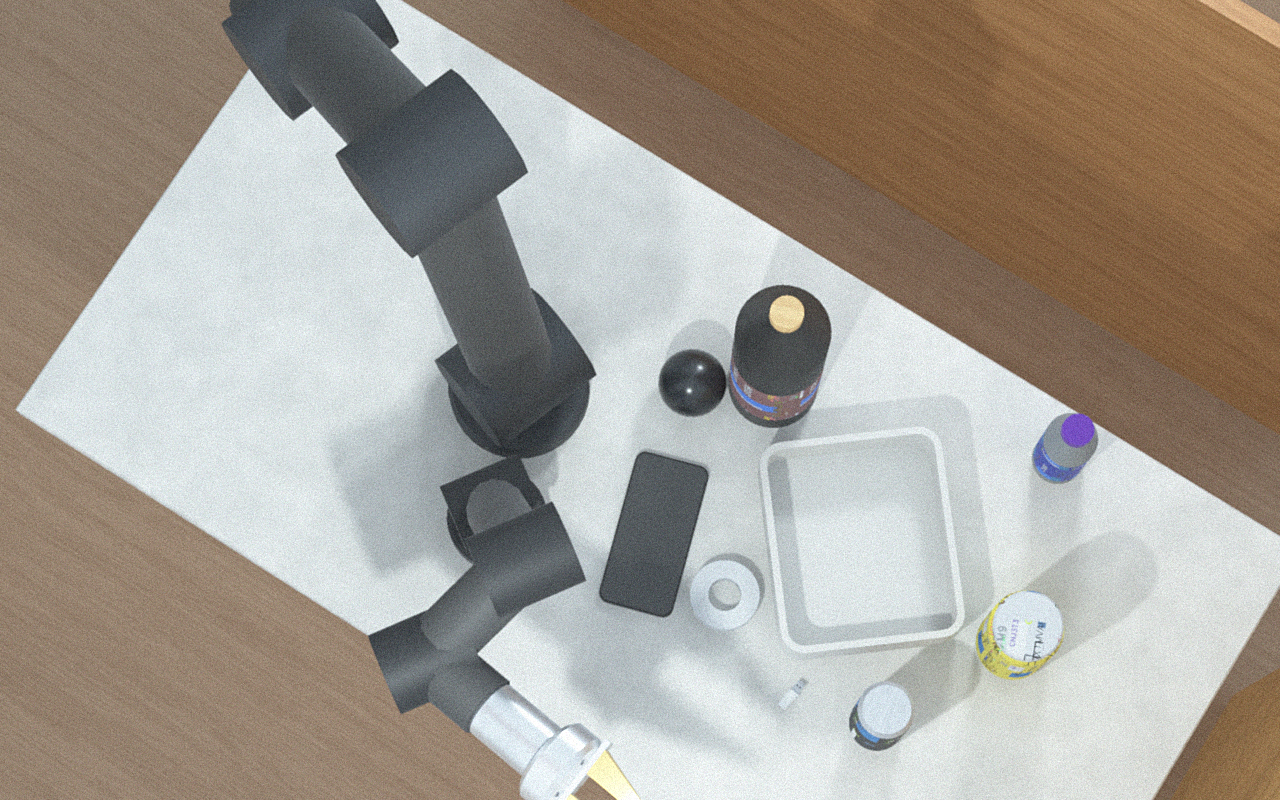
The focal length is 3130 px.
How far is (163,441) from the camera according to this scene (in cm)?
305.6

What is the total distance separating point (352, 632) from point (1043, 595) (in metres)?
1.262

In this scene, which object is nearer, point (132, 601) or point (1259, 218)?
point (1259, 218)

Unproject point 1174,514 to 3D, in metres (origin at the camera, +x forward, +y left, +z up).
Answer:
(3.040, -0.520, -0.111)

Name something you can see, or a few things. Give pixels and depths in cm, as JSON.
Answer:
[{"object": "can", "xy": [881, 716], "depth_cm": 286.8}, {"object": "bottle", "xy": [1065, 448], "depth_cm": 292.4}]

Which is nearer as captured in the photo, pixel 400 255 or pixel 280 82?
pixel 280 82

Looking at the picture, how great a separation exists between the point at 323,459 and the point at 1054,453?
708 mm

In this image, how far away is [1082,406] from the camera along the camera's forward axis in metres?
3.961

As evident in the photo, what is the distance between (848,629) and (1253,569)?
398 millimetres

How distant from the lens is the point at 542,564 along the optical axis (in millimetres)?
2598

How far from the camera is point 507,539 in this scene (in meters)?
2.604

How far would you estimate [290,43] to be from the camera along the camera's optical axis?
2647 millimetres

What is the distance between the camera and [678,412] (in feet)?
9.916

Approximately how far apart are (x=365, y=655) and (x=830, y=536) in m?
1.031

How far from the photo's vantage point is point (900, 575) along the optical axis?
9.927 feet

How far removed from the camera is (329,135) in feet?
10.230

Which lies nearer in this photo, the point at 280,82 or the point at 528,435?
the point at 280,82

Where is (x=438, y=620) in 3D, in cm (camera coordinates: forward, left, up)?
(264.0, 17.0, -18.6)
